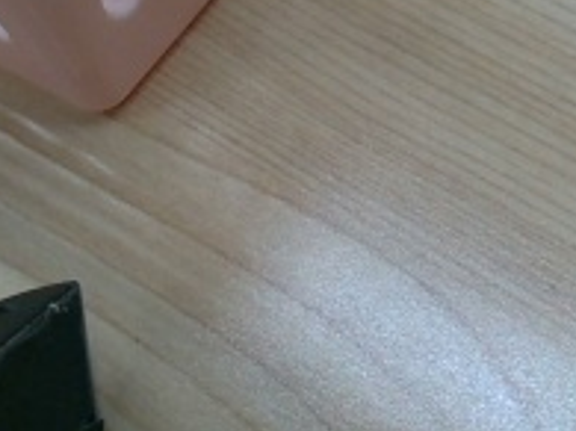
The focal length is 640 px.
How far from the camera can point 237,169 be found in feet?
0.37

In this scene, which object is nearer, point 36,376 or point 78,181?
point 36,376

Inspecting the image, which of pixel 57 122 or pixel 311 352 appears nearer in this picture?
pixel 311 352

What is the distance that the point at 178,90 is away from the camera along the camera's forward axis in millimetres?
119

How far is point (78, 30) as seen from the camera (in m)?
0.10

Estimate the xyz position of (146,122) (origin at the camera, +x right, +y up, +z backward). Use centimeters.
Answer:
(-2.4, 1.6, -11.7)

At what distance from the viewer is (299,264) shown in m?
0.10

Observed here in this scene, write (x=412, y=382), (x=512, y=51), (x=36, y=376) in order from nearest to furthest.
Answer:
(x=36, y=376) → (x=412, y=382) → (x=512, y=51)

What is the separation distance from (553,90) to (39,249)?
9.2 cm

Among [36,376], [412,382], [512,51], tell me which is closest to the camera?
[36,376]

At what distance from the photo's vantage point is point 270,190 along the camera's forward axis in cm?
11.0

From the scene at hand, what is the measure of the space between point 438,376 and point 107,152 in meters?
0.07

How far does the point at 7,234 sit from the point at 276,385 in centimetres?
5.2

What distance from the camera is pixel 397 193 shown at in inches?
4.22

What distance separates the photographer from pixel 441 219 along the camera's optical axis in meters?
0.10

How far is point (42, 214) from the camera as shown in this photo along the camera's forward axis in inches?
4.42

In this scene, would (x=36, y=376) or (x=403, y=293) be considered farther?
(x=403, y=293)

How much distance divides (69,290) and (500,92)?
0.08m

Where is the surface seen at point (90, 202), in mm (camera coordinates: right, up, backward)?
(-33, 2, -112)

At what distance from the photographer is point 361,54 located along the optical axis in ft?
0.39

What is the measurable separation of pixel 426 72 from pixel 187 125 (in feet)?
0.14

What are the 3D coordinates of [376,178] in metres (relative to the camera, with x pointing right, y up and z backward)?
(0.015, 0.006, -0.109)
